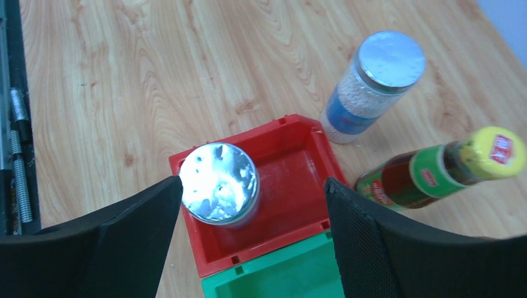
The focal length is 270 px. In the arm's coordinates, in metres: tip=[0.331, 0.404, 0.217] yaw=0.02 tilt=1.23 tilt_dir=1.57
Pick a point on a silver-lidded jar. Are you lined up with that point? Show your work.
Silver-lidded jar: pixel (218, 173)
Where the gripper would land if lowered vertically: (249, 195)
Error right in the picture ≈ -0.023 m
Error up in the picture ≈ 0.014 m
Picture right, in the arm's axes = (cos(yaw), sin(yaw)) = (cos(0.02), sin(0.02)) = (1.000, 0.020)
Picture up, in the arm's axes = (-sin(yaw), cos(yaw)) = (-0.020, 1.000)
Move = error right × picture right + error up × picture up = -0.023 × (1.000, 0.020) + 0.014 × (-0.020, 1.000) = (-0.023, 0.014) m
New position = tip + move = (0.331, 0.404) + (-0.023, 0.014) = (0.308, 0.418) m
Length of the move = √((-0.023)² + 0.014²) = 0.027 m
Lined up (within 0.02 m)? 0.027 ≥ 0.02, so no
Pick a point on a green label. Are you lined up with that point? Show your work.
Green label: pixel (434, 182)
Where the gripper would land if lowered vertically: (249, 195)
Error right in the picture ≈ 0.138 m
Error up in the picture ≈ 0.011 m
Picture right, in the arm's axes = (cos(yaw), sin(yaw)) = (cos(0.02), sin(0.02)) = (1.000, 0.020)
Picture up, in the arm's axes = (-sin(yaw), cos(yaw)) = (-0.020, 1.000)
Move = error right × picture right + error up × picture up = 0.138 × (1.000, 0.020) + 0.011 × (-0.020, 1.000) = (0.138, 0.014) m
New position = tip + move = (0.331, 0.404) + (0.138, 0.014) = (0.469, 0.418) m
Length of the move = √(0.138² + 0.014²) = 0.139 m
Lined up (within 0.02 m)? 0.139 ≥ 0.02, so no
